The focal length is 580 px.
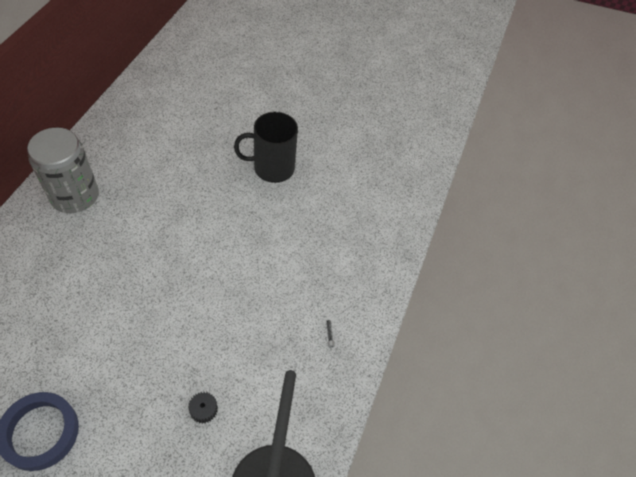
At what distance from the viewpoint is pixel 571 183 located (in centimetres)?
221.0

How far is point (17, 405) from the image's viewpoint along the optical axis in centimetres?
83.3

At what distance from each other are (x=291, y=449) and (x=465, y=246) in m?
1.319

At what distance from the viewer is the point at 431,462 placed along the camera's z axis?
5.283 ft

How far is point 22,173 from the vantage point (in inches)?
44.28

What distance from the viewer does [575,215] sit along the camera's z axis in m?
2.126

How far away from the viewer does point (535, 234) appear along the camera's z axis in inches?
81.24

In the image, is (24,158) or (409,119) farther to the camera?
(409,119)

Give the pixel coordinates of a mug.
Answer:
(270, 155)

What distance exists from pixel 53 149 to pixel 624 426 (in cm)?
168.1

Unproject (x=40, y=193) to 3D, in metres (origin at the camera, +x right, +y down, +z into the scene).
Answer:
(-0.504, -0.081, 1.060)

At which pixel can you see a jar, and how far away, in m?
(63, 170), 0.946 m

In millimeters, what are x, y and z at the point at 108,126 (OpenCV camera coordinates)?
(-416, -222, 1160)

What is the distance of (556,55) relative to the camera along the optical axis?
2615 millimetres

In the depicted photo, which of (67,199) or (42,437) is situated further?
(67,199)

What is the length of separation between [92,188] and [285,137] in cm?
36.1

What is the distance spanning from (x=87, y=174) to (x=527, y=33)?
2313 millimetres

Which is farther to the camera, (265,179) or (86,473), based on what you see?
(265,179)

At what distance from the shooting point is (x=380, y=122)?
123.0 centimetres

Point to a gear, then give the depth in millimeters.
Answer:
[199,409], 854 millimeters
